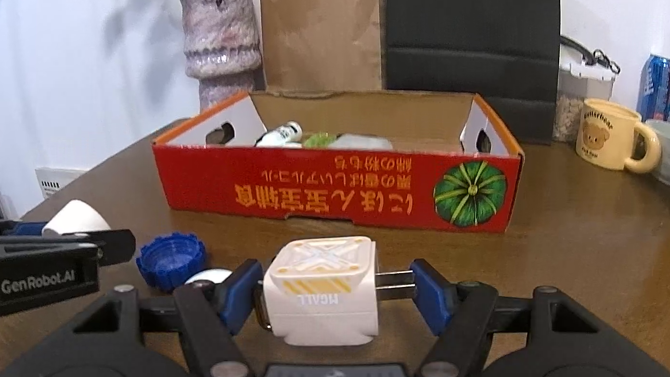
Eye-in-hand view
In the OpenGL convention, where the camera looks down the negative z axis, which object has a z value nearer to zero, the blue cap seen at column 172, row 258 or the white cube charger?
The white cube charger
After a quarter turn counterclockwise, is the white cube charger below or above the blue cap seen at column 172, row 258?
Above
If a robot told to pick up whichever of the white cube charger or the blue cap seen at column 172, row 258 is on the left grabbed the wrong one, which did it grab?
The white cube charger
